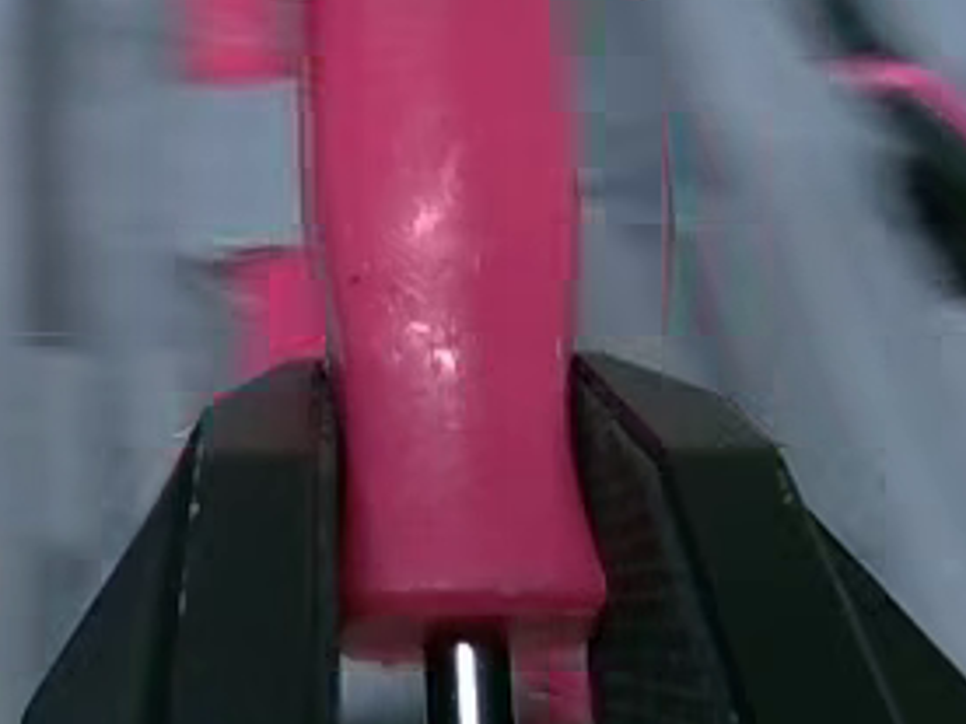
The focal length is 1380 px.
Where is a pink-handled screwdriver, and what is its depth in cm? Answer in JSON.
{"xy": [439, 131], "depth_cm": 9.8}
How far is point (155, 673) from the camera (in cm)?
6.5
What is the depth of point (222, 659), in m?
0.065
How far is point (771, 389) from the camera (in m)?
0.187
